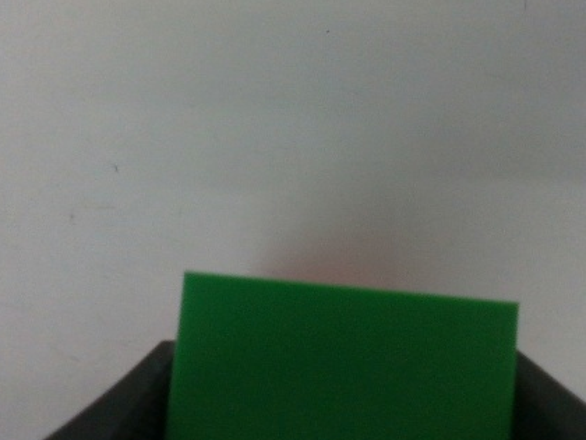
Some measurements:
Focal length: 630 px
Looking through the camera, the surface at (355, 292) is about 99mm away.
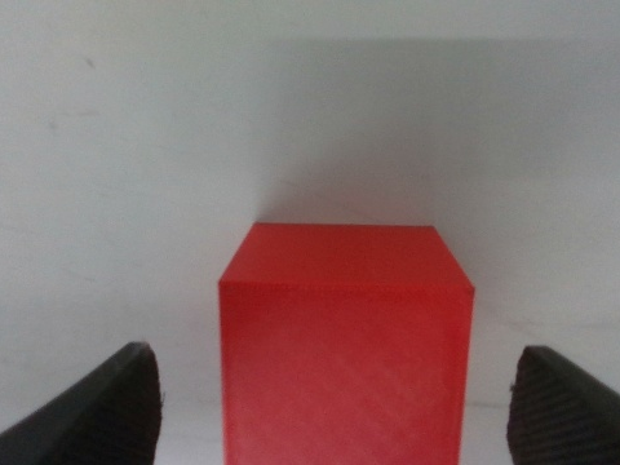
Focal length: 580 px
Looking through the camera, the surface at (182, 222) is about 166mm away.
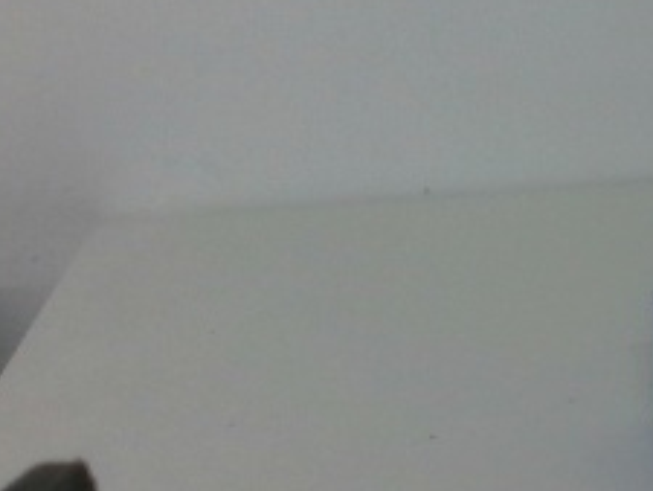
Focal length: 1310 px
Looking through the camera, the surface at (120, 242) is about 670mm away.
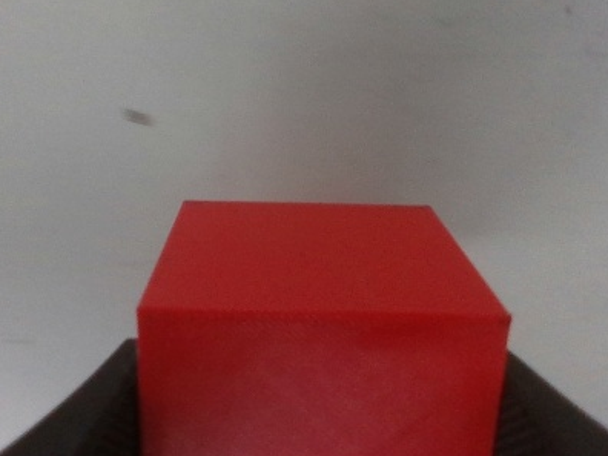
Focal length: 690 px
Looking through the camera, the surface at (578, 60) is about 179mm away.
